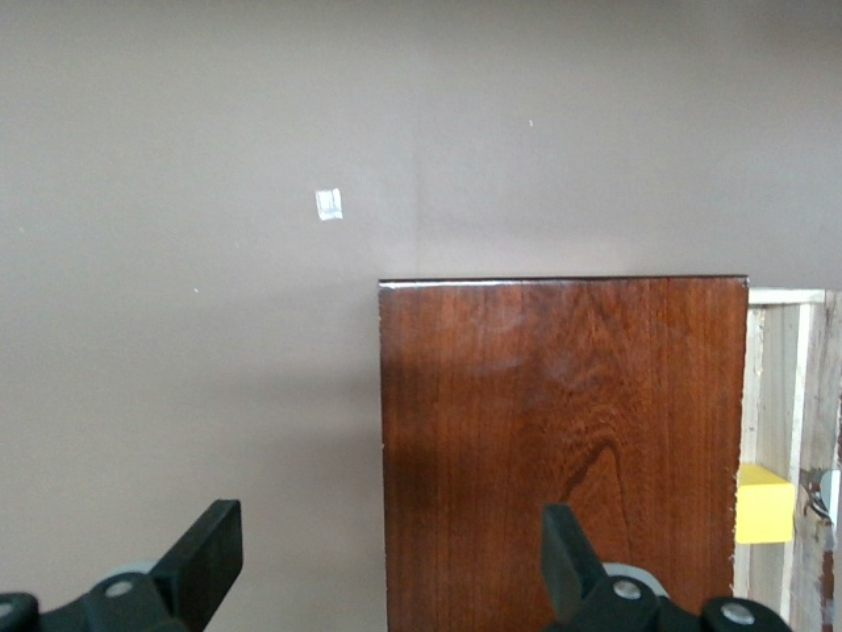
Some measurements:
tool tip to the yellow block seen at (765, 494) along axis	240 millimetres
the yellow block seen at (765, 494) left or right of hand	right
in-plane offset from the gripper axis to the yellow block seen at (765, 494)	287 millimetres to the right / 100 millimetres down
